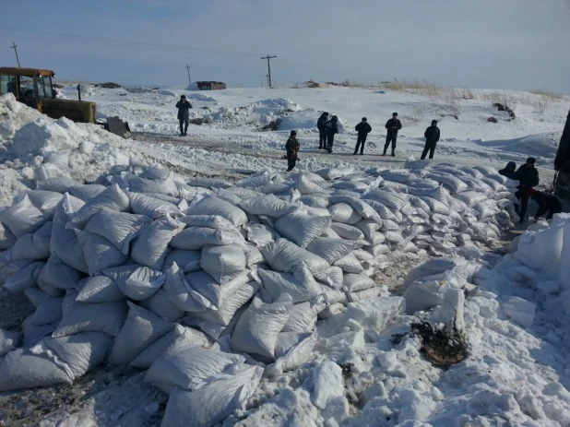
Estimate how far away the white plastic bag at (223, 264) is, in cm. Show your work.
Endpoints: (200, 263), (246, 263)
Actual size: about 33.3 cm
Size in pixels = 246 - 200 = 46 px
Focal length: about 420 px
Depth = focal length * actual size / size in pixels = 420 * 33.3 / 46 = 304.0 cm
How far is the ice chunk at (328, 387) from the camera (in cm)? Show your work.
Endpoints: (324, 361), (324, 408)
Actual size: about 28.6 cm
Size in pixels = 408 - 361 = 47 px
Depth = focal length * actual size / size in pixels = 420 * 28.6 / 47 = 255.6 cm
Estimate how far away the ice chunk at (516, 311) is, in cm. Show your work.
Endpoints: (502, 303), (534, 317)
Actual size: about 29.0 cm
Size in pixels = sqrt((534 - 502)^2 + (317 - 303)^2) = 35 px
Depth = focal length * actual size / size in pixels = 420 * 29.0 / 35 = 348.0 cm
